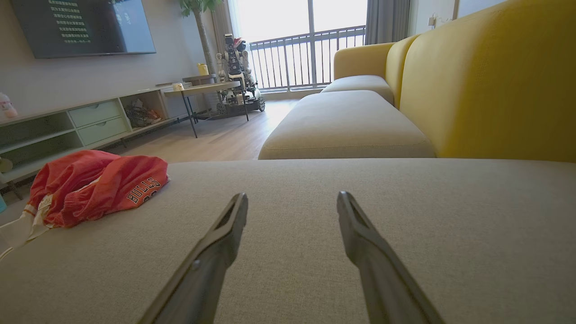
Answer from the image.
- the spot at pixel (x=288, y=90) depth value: 4118 millimeters
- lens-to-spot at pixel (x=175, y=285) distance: 63 millimeters
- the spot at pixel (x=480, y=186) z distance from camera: 335 millimeters
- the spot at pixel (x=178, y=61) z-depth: 3082 millimeters
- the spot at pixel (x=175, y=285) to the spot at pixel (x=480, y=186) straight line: 428 millimeters
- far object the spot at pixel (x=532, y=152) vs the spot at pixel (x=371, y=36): the spot at pixel (x=371, y=36)
